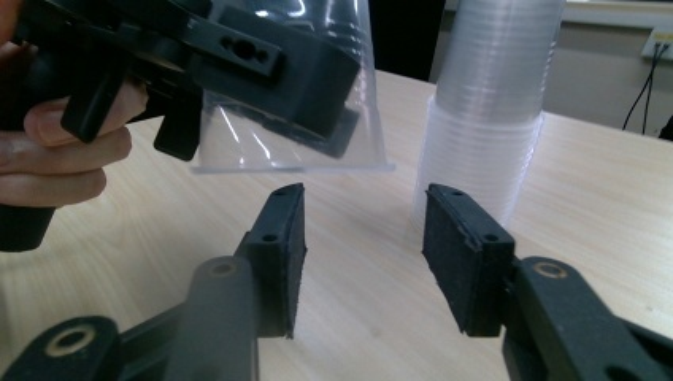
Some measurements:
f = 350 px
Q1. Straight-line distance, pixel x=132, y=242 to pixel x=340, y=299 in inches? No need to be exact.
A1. approximately 6 inches

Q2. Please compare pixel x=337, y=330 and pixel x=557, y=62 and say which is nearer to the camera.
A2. pixel x=337, y=330

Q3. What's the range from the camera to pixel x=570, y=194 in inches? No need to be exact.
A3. approximately 12 inches

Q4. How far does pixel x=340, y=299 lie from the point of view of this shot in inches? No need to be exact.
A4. approximately 8 inches

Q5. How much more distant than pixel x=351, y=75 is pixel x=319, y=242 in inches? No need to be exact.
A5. approximately 6 inches

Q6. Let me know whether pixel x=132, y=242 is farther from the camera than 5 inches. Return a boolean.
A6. true

